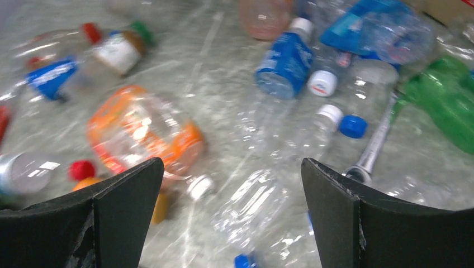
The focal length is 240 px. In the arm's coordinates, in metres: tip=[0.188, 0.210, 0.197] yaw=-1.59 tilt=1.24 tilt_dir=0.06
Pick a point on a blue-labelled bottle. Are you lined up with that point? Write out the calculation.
Blue-labelled bottle: at (283, 69)
Spot straight below the gripper: (268, 196)
Offset right in the picture ≈ 0.033 m
Offset up in the picture ≈ 0.150 m
Picture right, in the arm's axes = (cos(yaw), sin(yaw)) = (cos(-1.59), sin(-1.59)) = (-0.019, -1.000)
Picture up, in the arm's axes = (-sin(yaw), cos(yaw)) = (1.000, -0.019)
Move = offset right × picture right + offset up × picture up = 0.033 × (-0.019, -1.000) + 0.150 × (1.000, -0.019) = (0.149, -0.036) m
New position = tip + move = (0.188, 0.210) + (0.149, -0.036) = (0.337, 0.174) m
Distance to move = √(0.149² + (-0.036)²) = 0.153 m
Lined up (within 0.02 m)? 0.153 ≥ 0.02, so no
